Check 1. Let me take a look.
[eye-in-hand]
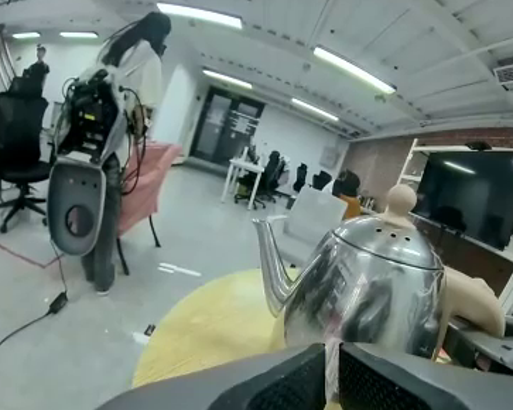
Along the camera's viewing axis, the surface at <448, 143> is 2.38 meters out.
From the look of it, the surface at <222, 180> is 5.79 meters from the camera.
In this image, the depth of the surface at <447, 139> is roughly 2.44 meters.
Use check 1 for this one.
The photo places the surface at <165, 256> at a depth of 1.76 meters.
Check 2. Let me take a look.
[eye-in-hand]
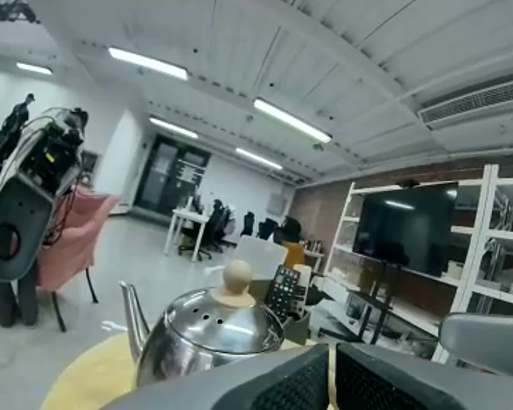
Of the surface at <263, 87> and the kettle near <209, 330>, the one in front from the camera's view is the kettle near <209, 330>.
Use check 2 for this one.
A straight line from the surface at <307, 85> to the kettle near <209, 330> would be 3.19 meters long.
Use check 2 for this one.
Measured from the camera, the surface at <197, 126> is 5.44 meters away.
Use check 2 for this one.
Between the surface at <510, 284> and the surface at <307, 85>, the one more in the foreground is the surface at <510, 284>.
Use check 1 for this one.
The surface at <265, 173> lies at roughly 4.43 meters from the camera.
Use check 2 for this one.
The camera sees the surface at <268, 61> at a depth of 2.59 meters.
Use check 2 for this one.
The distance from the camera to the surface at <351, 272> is 2.36 meters.
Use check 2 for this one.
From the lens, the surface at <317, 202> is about 5.40 meters away.
